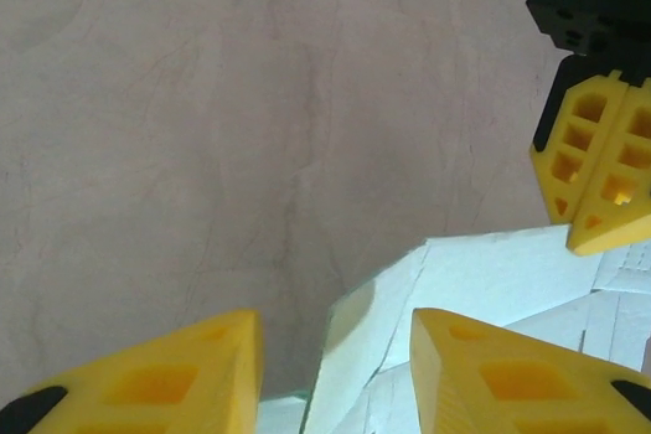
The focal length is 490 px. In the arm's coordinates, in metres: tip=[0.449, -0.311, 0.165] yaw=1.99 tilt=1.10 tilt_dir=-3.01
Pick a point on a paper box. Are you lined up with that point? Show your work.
Paper box: pixel (501, 273)
Spot straight below the gripper: (323, 339)
Gap right in the image ≈ 0.070 m
Gap up in the image ≈ 0.029 m
Image right, in the arm's axes = (cos(yaw), sin(yaw)) = (cos(1.99), sin(1.99)) = (-0.407, 0.913)
Image up, in the arm's axes = (-sin(yaw), cos(yaw)) = (-0.913, -0.407)
Move = gap right × image right + gap up × image up = 0.070 × (-0.407, 0.913) + 0.029 × (-0.913, -0.407) = (-0.055, 0.052) m
Target = tip + move = (0.449, -0.311) + (-0.055, 0.052) = (0.394, -0.259) m
Distance to move = √((-0.055)² + 0.052²) = 0.076 m
Lined up (within 0.02 m)? 0.076 ≥ 0.02, so no
